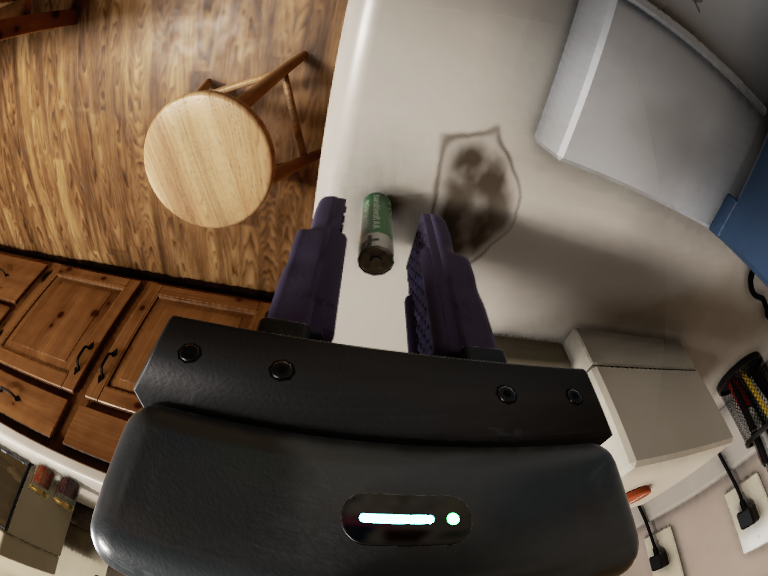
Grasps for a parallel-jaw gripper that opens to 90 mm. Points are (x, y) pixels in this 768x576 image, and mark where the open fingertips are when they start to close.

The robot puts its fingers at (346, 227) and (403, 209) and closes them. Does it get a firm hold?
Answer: Yes

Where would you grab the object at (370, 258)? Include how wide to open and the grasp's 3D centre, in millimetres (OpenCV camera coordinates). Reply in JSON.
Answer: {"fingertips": [[335, 223], [416, 224]], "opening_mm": 36, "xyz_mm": [-3, -28, 157]}

